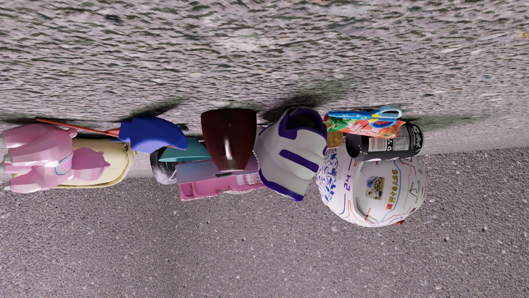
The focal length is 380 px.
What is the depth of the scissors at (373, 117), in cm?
62.1
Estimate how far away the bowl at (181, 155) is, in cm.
85.6
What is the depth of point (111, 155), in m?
0.691
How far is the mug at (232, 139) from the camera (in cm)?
57.6
